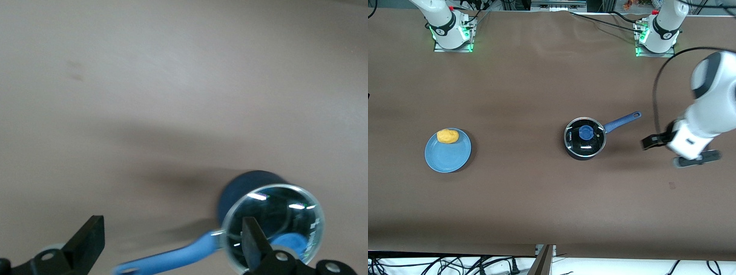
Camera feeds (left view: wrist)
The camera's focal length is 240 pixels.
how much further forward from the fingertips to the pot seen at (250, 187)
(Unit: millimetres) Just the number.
216
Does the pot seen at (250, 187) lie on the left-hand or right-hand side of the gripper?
right
